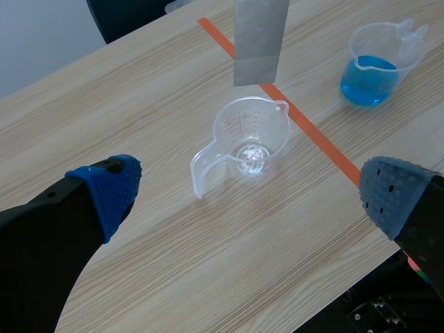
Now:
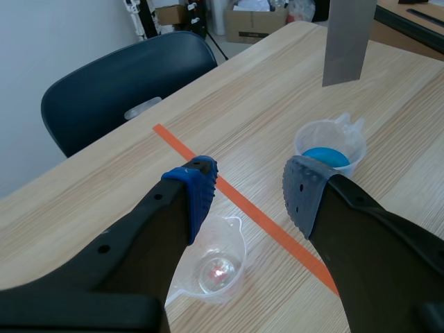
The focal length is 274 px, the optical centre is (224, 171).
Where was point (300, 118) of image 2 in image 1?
[354, 27]
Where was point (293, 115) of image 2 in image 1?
[346, 23]
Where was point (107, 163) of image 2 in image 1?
[152, 51]
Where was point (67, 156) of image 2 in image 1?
[107, 42]
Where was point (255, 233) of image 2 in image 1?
[292, 129]
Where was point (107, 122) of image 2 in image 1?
[148, 12]
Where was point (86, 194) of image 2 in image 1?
[131, 78]
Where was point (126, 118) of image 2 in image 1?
[166, 12]
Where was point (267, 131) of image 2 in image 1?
[316, 37]
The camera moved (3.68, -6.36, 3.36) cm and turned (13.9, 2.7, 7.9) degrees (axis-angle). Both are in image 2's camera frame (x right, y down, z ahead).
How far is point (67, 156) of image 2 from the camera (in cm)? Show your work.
Match in image 1: (107, 42)
Lens distortion: small
Corrected for the turn = (107, 42) rotated by (-13.9, -2.7, -7.9) degrees = (89, 131)
Disparity in y = 131 - 156 = -25 px
Pixels from centre = 131 - 171 = -40 px
Depth = (focal length * move down - pixels from centre * move ahead) / disparity = (274 * (-6.36) - (-40) * 3.36) / (-25) = (-1742.64 - (-134.4)) / (-25) = -1608.24 / (-25) = 64.3 cm
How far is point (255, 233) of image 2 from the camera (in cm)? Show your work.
Match in image 1: (292, 129)
Lens distortion: small
Corrected for the turn = (292, 129) rotated by (-13.9, -2.7, -7.9) degrees = (276, 188)
Disparity in y = 188 - 233 = -45 px
Pixels from centre = 188 - 171 = 17 px
Depth = (focal length * move down - pixels from centre * move ahead) / disparity = (274 * (-6.36) - 17 * 3.36) / (-45) = (-1742.64 - 57.12) / (-45) = -1799.76 / (-45) = 40.0 cm
